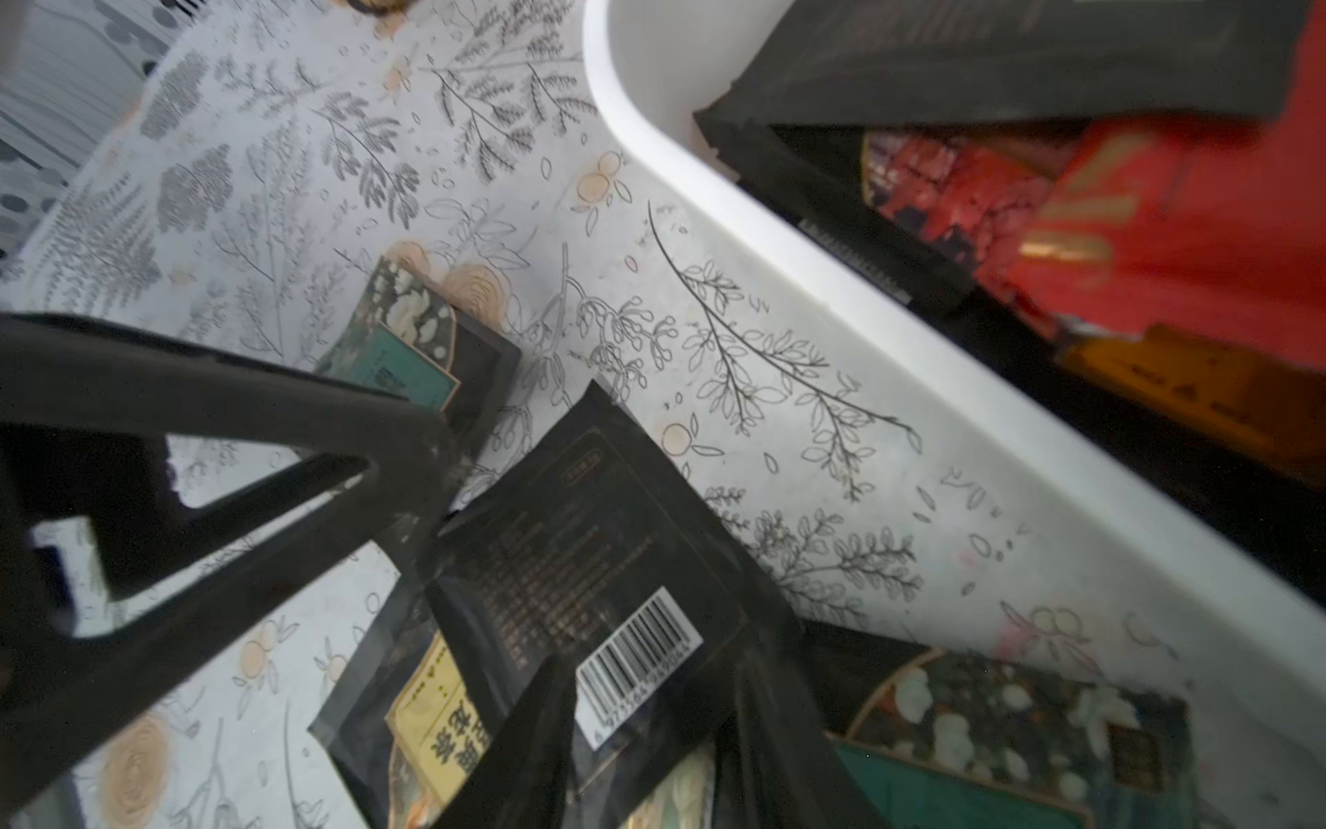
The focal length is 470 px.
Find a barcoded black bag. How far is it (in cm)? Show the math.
Location: (587, 562)
Endpoints: (479, 497), (707, 736)
Size in pixels = √((707 − 479)² + (736 − 497)²) = 330 px
True size ≈ 8.9 cm
Depth = focal length × true size ÷ size in pixels = 470 × 8.9 ÷ 330 = 12.7 cm
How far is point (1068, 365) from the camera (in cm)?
8.7
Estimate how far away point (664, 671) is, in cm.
11.3
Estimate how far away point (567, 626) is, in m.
0.121
